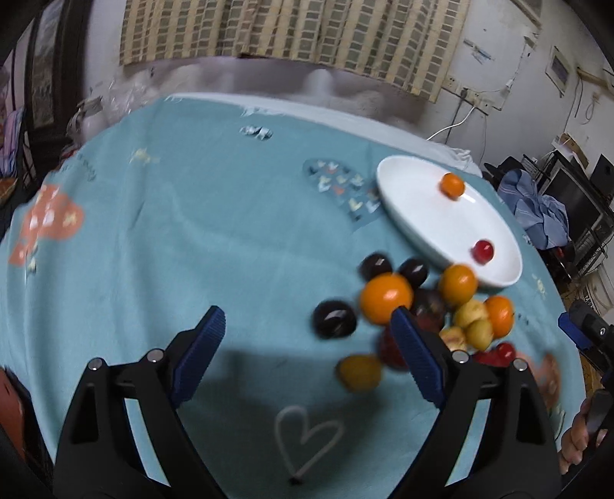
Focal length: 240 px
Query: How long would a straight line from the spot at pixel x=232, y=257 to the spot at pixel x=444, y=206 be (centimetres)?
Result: 31.5
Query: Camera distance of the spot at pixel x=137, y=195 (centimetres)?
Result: 19.1
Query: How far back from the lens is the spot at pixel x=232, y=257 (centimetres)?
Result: 18.5
